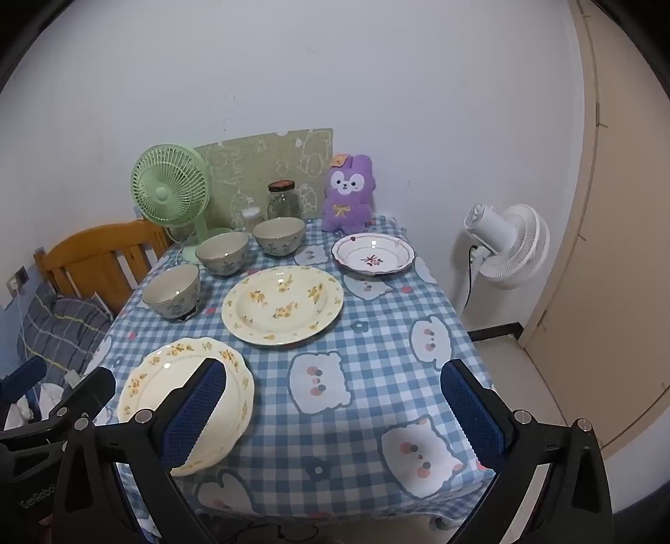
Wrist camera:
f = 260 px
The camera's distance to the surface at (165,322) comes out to 43.3 cm.
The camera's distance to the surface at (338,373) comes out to 34.5 cm.
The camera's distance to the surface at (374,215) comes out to 78.7 cm.
